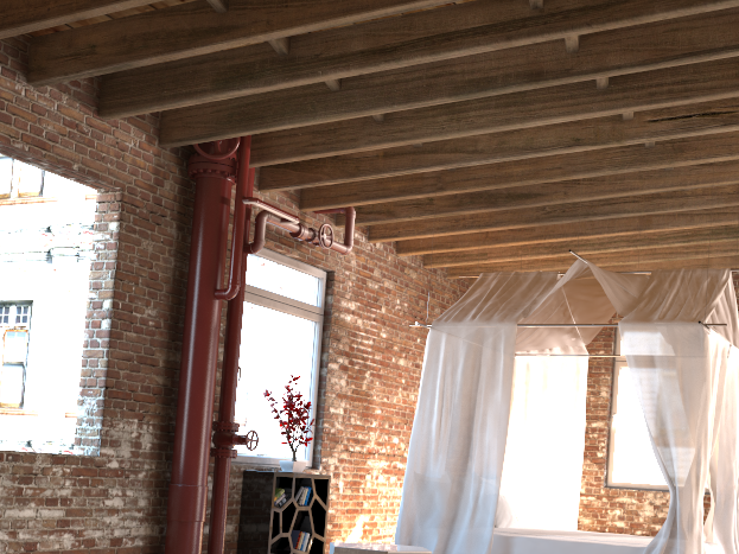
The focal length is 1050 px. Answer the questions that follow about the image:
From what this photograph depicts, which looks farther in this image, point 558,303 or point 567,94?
point 558,303

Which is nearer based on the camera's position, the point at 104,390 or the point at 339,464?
the point at 104,390

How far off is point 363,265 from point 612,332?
3020mm

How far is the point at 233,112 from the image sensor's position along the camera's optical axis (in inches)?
293

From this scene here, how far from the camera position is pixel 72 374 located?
71.5ft

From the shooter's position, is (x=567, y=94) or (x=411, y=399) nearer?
(x=567, y=94)

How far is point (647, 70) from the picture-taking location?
6.63 m

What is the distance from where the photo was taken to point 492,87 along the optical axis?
647 cm

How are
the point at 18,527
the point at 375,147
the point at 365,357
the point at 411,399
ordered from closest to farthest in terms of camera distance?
the point at 18,527
the point at 375,147
the point at 365,357
the point at 411,399

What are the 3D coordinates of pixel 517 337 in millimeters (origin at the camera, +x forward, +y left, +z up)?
(9475, -1348, -545)

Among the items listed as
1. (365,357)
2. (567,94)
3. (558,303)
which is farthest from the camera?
(365,357)

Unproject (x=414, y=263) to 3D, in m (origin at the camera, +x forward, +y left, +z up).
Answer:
(11.02, -0.47, 0.13)

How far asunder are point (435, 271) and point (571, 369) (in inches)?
92.4

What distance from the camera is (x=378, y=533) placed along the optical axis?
1022 cm

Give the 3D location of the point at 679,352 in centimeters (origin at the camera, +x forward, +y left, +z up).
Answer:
(736, -222, -53)

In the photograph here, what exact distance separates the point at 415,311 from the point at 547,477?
2451 millimetres

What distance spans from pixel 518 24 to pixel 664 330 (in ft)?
8.92

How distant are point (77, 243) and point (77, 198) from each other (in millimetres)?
946

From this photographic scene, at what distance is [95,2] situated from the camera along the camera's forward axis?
5.69 metres

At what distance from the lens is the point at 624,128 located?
7.24 meters

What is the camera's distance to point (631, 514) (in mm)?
10740

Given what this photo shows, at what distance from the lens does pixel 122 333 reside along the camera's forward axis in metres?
7.30

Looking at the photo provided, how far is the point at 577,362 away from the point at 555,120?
3.32m
